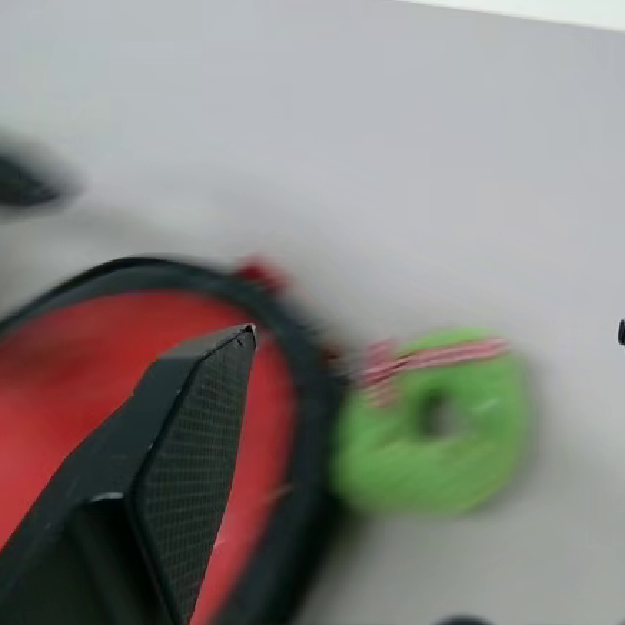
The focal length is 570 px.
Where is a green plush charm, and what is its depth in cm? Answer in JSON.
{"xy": [392, 465], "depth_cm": 18.5}
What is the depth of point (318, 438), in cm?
19.2
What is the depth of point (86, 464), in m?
0.062
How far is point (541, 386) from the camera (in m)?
0.221
